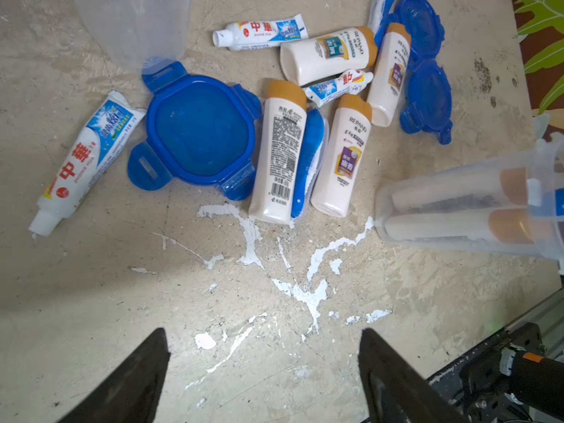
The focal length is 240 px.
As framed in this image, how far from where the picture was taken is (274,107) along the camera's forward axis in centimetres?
20.7

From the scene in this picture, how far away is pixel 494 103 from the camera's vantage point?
0.431 m

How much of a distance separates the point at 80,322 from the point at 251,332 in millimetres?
125

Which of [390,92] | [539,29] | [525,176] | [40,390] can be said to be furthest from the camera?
[539,29]

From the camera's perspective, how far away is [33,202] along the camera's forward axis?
5.66 inches

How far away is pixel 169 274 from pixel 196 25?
20.2 cm

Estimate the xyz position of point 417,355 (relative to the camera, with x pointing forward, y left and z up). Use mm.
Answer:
(298, -159, -160)

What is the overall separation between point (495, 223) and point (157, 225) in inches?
9.98

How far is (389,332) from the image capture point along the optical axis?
28.0 cm

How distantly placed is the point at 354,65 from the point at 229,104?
0.491 ft

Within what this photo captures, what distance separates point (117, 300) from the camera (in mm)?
162

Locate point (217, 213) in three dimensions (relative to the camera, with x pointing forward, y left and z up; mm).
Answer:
(199, 56, -2)

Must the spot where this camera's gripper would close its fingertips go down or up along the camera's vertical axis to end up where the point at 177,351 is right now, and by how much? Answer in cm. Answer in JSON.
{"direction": "down", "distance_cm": 5.1}

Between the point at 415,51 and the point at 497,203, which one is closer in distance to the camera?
the point at 497,203

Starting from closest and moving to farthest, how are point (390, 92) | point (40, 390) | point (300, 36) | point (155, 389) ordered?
point (155, 389) < point (40, 390) < point (300, 36) < point (390, 92)

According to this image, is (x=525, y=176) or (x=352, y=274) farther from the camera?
(x=352, y=274)

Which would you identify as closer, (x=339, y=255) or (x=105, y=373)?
(x=105, y=373)

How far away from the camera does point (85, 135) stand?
15.0 centimetres

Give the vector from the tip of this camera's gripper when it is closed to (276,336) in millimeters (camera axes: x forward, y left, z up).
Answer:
(121, -2, -56)

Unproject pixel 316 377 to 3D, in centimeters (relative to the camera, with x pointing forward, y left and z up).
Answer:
(23.3, -3.2, -14.9)

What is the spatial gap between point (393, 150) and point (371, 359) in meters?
0.270

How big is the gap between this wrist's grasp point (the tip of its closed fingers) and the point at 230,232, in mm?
118

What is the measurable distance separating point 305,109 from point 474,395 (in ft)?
1.318

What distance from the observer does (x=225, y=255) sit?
0.655 feet

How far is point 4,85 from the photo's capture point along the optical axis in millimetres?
140

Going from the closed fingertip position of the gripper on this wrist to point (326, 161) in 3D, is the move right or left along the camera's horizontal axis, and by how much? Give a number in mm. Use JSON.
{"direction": "right", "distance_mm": 50}

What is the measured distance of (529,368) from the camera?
1.117 ft
